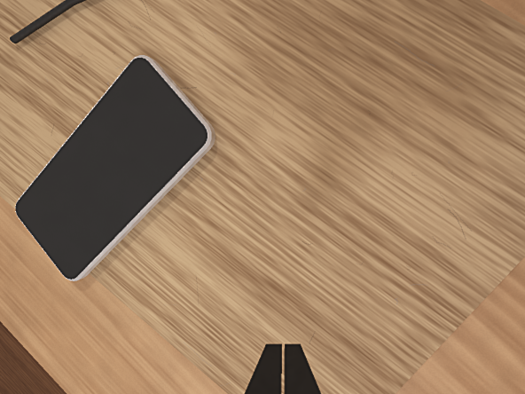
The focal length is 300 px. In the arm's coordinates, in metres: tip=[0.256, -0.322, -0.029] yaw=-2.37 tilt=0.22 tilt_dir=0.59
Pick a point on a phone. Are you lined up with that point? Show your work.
Phone: pixel (114, 168)
Going straight down, the gripper lands at: (306, 284)
Error right in the picture ≈ -0.126 m
Error up in the picture ≈ 0.070 m
Picture right, in the arm's axes = (cos(yaw), sin(yaw)) = (cos(-2.37), sin(-2.37)) = (-0.717, -0.697)
Picture up, in the arm's axes = (-sin(yaw), cos(yaw)) = (0.697, -0.717)
Move = error right * picture right + error up * picture up = -0.126 * (-0.717, -0.697) + 0.070 * (0.697, -0.717) = (0.139, 0.038) m
New position = tip + move = (0.256, -0.322) + (0.139, 0.038) = (0.395, -0.284) m
Distance to move = sqrt(0.139^2 + 0.038^2) = 0.144 m
Lined up (within 0.02 m)? 0.144 >= 0.02, so no
